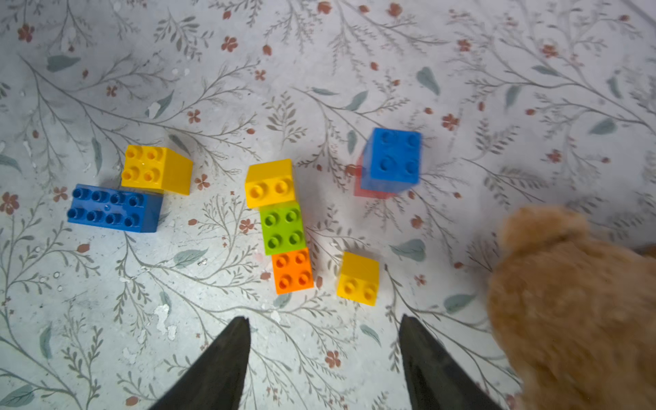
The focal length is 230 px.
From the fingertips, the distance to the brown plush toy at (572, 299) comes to one hundred fifty-one millimetres.
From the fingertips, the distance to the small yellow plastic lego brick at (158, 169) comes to one hundred seventy-seven millimetres.
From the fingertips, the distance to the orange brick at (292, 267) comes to one hundred two millimetres.
